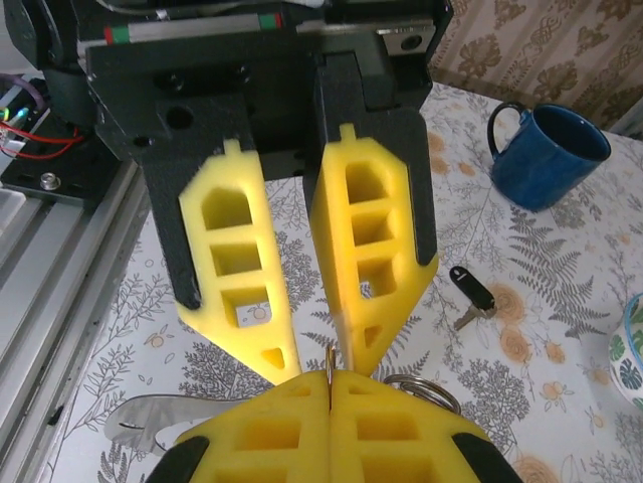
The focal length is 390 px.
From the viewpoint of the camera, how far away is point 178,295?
9.1 centimetres

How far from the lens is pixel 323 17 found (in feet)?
0.348

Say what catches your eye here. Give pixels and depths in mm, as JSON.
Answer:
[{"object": "dark key", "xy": [472, 289], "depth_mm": 352}]

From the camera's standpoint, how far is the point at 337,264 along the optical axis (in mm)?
101

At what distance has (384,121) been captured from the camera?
99 mm

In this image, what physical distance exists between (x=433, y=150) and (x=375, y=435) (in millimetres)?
439

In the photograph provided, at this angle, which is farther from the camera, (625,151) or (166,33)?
(625,151)

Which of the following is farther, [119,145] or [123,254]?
[123,254]

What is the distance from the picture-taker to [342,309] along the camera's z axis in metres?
0.101

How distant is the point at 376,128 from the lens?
9.9cm

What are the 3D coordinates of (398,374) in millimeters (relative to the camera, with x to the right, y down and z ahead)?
(52, 94, 277)

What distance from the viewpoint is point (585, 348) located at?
0.351 m

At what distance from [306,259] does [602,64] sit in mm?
616

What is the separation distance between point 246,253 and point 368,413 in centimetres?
4.8

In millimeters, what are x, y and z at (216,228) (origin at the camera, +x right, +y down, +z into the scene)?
(-28, -3, 101)

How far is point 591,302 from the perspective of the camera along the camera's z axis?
0.387m

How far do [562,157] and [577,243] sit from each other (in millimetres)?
114

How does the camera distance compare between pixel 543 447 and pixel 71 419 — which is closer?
pixel 71 419
